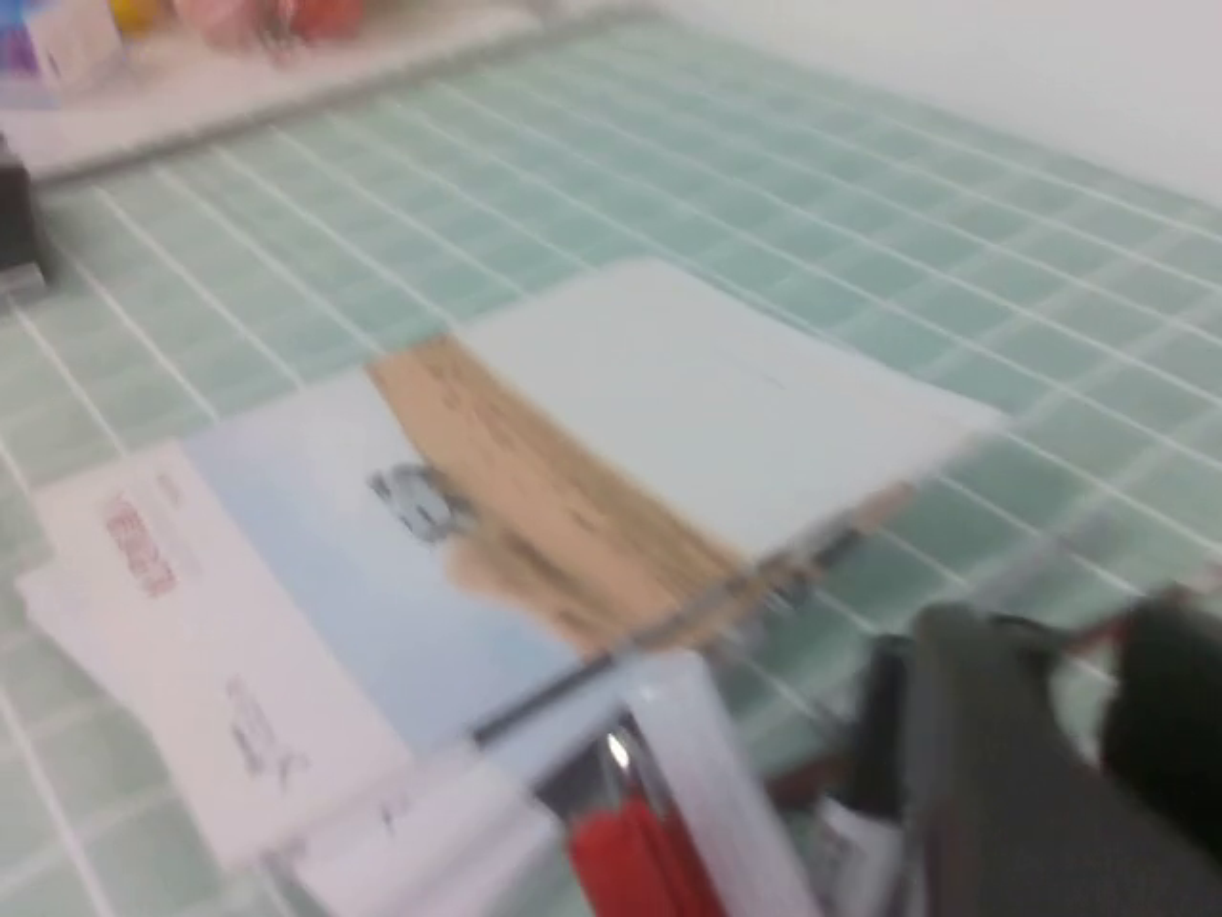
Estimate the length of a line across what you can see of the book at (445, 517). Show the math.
Actual size ~ 31.3 cm
Edge pixels: (122, 690), (794, 331)
Size in the image = sqrt((794 - 122)**2 + (690 - 331)**2) = 762 px
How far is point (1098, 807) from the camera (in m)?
0.08
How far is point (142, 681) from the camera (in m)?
0.38
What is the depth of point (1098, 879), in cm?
6.7
